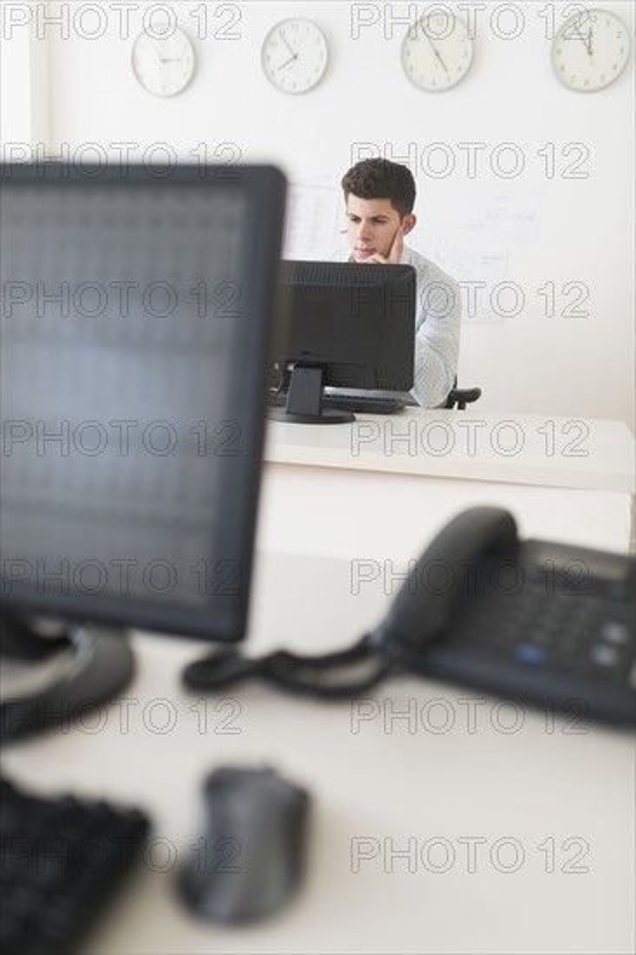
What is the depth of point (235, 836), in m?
0.432
